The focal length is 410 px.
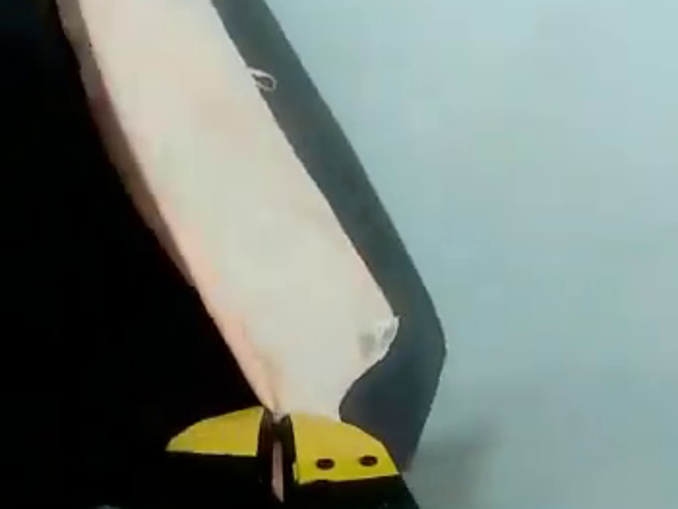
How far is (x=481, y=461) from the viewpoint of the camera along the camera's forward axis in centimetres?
72.0

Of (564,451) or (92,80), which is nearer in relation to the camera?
(92,80)

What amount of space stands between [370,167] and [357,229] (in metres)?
0.234

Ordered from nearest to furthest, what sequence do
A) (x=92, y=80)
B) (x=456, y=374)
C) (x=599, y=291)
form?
(x=92, y=80), (x=599, y=291), (x=456, y=374)

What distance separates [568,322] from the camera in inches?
24.87

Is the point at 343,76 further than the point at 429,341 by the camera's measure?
Yes

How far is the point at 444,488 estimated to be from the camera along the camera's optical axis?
0.758 metres

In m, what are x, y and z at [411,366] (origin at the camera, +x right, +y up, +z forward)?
(0.095, -0.144, 0.504)

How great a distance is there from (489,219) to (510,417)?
0.376 m

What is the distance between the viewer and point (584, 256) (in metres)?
0.611

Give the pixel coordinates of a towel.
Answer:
[200,177]

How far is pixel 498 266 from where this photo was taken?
0.674 m

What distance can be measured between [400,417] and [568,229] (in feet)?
1.441

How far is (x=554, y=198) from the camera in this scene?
621 mm

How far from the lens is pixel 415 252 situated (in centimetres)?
72.9

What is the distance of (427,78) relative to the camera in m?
0.674

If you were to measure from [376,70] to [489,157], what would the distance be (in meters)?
0.262

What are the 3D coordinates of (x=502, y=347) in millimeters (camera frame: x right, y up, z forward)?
(299, -170, 686)
